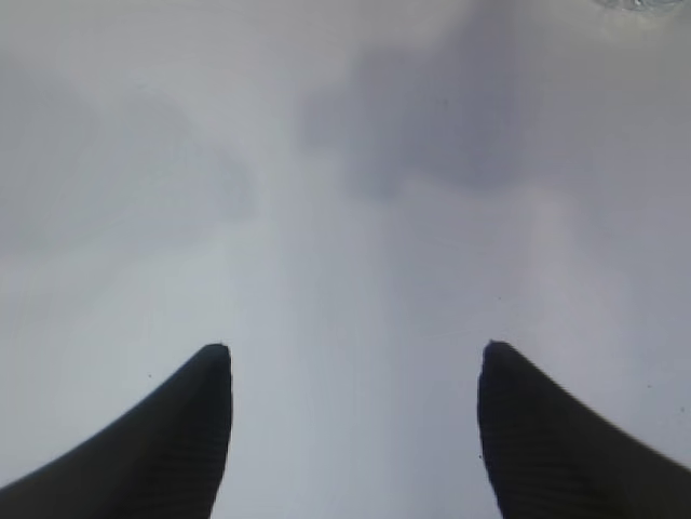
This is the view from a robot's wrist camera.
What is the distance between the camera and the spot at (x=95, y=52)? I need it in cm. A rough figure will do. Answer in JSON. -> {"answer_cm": 22}
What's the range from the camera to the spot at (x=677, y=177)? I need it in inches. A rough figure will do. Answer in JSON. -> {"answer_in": 10}
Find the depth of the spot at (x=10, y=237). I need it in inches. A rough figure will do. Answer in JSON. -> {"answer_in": 9}
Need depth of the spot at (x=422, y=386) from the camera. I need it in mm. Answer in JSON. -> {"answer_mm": 247}
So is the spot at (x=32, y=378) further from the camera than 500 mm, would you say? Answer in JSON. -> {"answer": false}
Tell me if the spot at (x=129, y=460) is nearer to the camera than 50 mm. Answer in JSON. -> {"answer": false}
